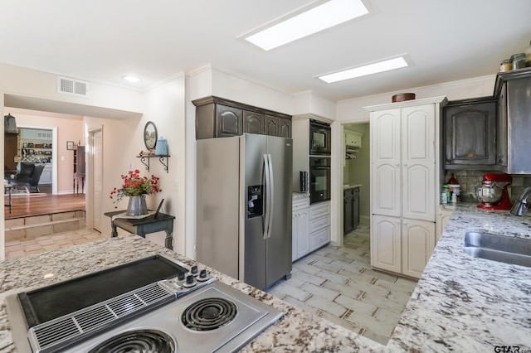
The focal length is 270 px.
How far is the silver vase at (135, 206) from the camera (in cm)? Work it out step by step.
Edges: (137, 195), (137, 215)
Actual span ≈ 25.1 cm
Span in the image = 215 − 195 = 20 px
Depth = focal length × actual span / span in the image = 270 × 25.1 / 20 = 338.9 cm
